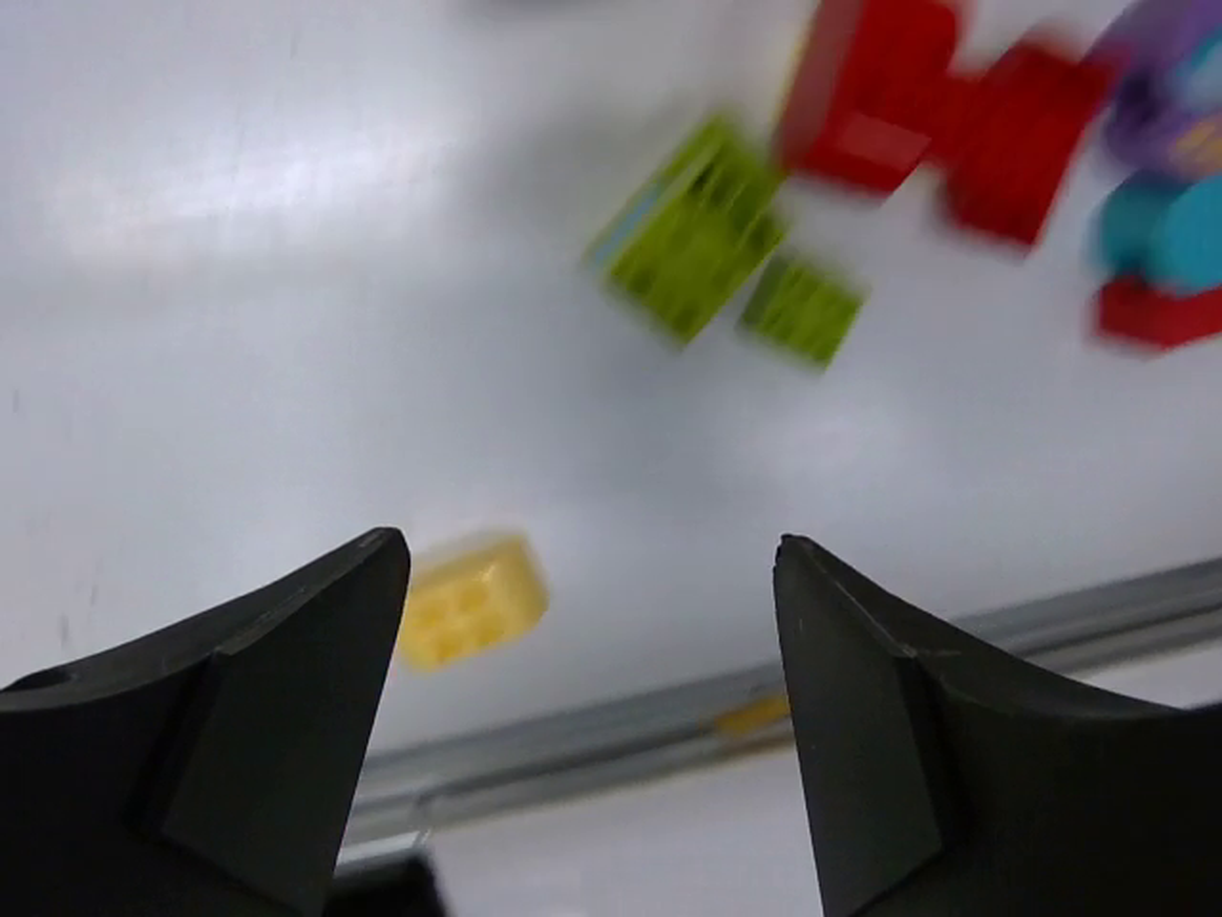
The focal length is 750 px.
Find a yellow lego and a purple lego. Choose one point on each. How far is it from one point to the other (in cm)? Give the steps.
Yellow lego: pixel (472, 600), depth ≈ 27.7 cm
Purple lego: pixel (1165, 125), depth ≈ 24.2 cm
Offset in the image plane ≈ 28.2 cm
Depth offset = 27.7 - 24.2 = 3.5 cm
Total distance = √(offset in the image plane² + depth offset²) = √(28.2² + 3.5²) = 28.4 cm
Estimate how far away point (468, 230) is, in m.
0.249
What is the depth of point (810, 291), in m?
0.258
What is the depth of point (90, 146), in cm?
22.4
